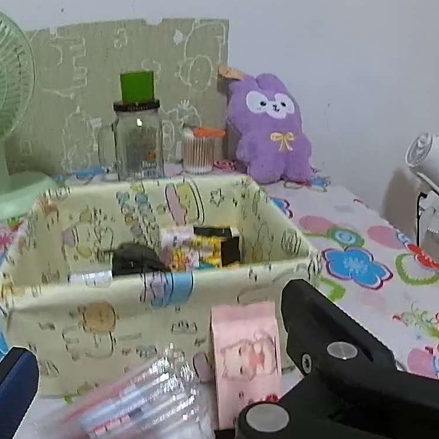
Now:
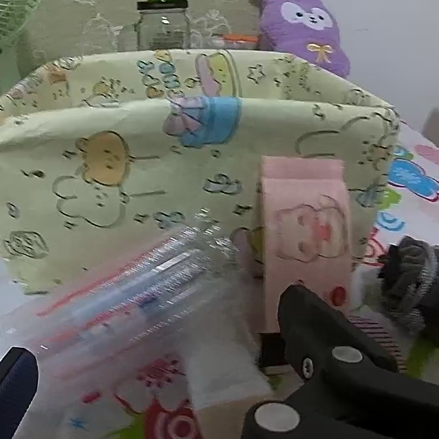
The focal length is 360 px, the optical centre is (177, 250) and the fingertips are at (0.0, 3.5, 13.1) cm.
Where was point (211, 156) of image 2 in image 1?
[174, 310]
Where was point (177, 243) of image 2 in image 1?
[153, 371]
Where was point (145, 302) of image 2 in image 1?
[133, 413]
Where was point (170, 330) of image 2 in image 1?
[151, 430]
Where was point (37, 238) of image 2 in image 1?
[50, 365]
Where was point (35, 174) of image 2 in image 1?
[48, 326]
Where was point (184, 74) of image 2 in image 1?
[156, 202]
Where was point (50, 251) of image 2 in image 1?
[60, 373]
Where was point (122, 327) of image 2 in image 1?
[118, 430]
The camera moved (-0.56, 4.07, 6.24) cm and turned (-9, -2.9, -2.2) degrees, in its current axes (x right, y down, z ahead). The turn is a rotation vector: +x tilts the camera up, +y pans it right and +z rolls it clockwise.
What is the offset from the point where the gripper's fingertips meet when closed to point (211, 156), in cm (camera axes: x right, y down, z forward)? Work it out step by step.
Same point in image 1: (174, 310)
Lens distortion: small
Without the rotation = (174, 310) rotated by (9, 2.9, 2.2) degrees = (191, 253)
Disparity in y = 253 − 156 = 97 px
Pixels from centre = 253 − 250 = 3 px
Depth = (focal length × move down − pixels from centre × move ahead) ÷ disparity = (360 × 4.07 − 3 × 6.24) ÷ 97 = (1465.2 − 18.72) ÷ 97 = 1446.48 ÷ 97 = 14.9 cm
Right of the camera = (x − centre x) × depth ÷ focal length = (211 − 177) × 14.9 ÷ 360 = 1.4 cm
Down from the camera = (y − centre y) × depth ÷ focal length = (156 − 250) × 14.9 ÷ 360 = -3.9 cm
Offset = (right, down, depth) − fingertips = (1.4, -3.9, 14.9) − (0.0, 3.5, 13.1) = (1.4, -7.4, 1.8) cm
If I closed now, would that point be between the fingertips? no
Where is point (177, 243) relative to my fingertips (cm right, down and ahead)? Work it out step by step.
Same point in image 1: (153, 371)
Lens distortion: too large to triangulate
Depth ≈ 15.1 cm
Right of the camera = (x − centre x) × depth ÷ focal length = (177 − 177) × 15.1 ÷ 360 = 0.0 cm
Down from the camera = (y − centre y) × depth ÷ focal length = (243 − 250) × 15.1 ÷ 360 = -0.3 cm
Offset = (right, down, depth) − fingertips = (0.0, -0.3, 15.1) − (0.0, 3.5, 13.1) = (0.0, -3.8, 2.0) cm
If I closed now, would that point be between the fingertips? no
